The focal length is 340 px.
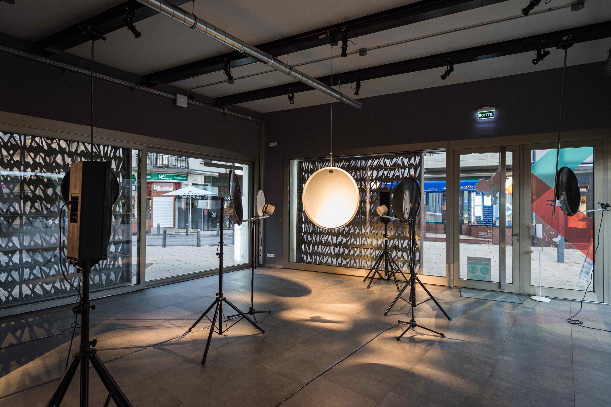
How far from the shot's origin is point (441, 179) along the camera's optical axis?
20.3ft

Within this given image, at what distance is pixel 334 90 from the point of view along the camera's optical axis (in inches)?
195

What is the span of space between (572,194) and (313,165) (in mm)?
4427

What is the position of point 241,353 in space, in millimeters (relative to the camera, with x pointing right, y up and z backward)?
(-603, -1418, -3199)

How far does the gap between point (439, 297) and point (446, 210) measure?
61.7 inches

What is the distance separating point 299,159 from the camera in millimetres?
7410

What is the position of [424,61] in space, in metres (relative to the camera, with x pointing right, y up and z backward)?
(1.69, 2.02, -4.81)

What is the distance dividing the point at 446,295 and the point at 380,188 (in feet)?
7.56

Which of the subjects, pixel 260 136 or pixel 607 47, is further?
pixel 260 136

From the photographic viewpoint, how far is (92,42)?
3736mm

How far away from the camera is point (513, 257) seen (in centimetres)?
541

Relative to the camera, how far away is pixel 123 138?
518cm

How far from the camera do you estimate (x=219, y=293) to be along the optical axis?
346cm

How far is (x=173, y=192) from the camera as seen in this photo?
611cm

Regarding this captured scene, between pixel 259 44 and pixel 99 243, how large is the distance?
346cm

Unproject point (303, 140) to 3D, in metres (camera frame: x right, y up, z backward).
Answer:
(-0.03, 1.35, -7.26)

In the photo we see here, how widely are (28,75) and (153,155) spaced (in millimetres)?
1926

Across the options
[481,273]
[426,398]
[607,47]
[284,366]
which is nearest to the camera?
[426,398]

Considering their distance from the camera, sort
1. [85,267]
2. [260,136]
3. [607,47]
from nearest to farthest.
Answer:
[85,267] → [607,47] → [260,136]

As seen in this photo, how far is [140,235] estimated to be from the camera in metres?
5.46

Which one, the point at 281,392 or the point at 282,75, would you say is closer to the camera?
the point at 281,392

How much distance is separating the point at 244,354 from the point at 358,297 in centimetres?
239

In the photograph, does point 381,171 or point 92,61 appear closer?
point 92,61
